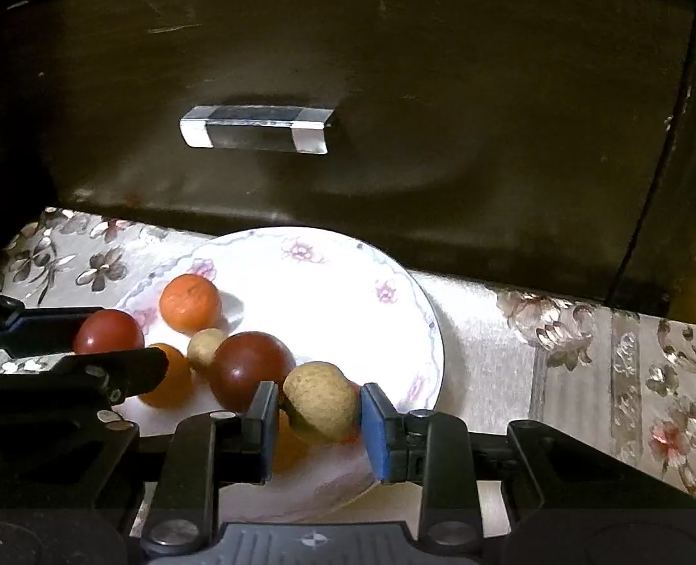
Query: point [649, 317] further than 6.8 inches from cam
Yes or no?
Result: yes
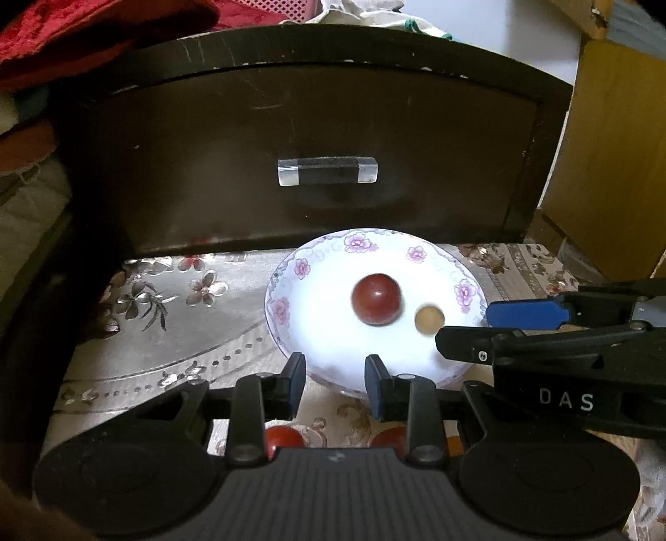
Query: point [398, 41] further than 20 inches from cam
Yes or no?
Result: no
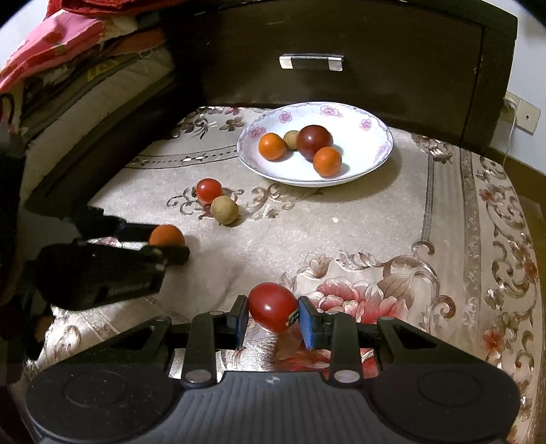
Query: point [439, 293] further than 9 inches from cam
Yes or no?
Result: no
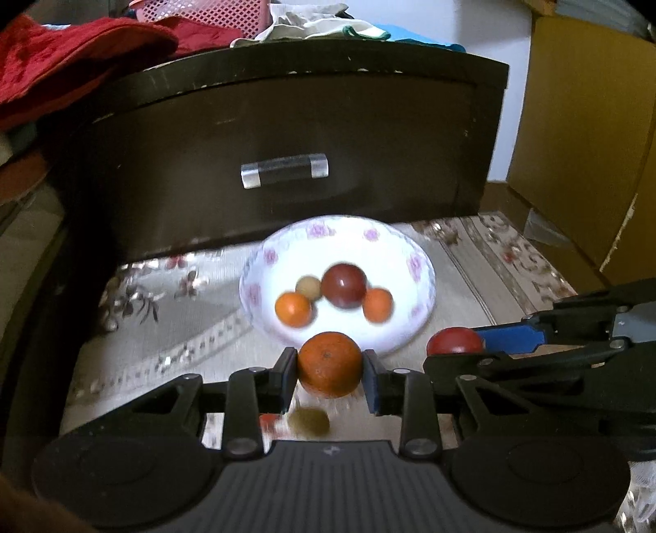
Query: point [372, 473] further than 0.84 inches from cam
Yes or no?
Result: yes
